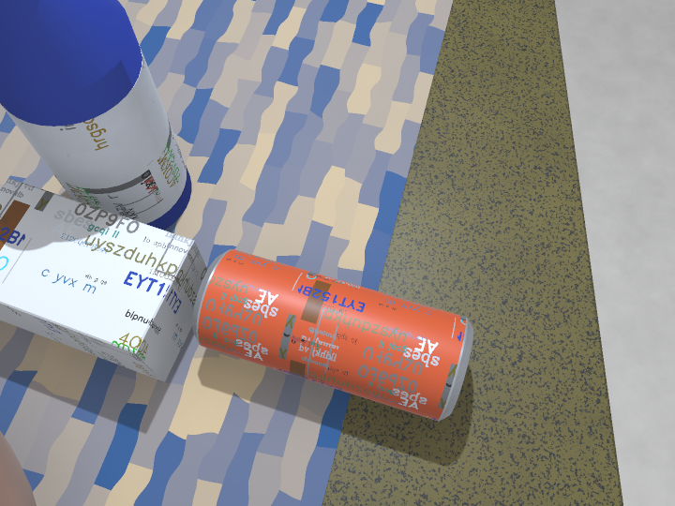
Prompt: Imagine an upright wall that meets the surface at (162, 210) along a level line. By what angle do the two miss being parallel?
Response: 0°

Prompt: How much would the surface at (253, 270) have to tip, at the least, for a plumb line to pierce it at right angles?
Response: 25°

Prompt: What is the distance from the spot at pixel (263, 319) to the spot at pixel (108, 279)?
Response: 78mm

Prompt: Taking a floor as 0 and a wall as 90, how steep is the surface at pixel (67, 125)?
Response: 89°

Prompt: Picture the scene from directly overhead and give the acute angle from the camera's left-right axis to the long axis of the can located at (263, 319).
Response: 18°

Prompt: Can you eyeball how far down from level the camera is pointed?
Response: 64°

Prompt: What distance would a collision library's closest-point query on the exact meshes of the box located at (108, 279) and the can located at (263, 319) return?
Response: 10mm

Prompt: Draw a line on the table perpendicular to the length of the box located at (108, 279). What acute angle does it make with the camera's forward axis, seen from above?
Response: 20°

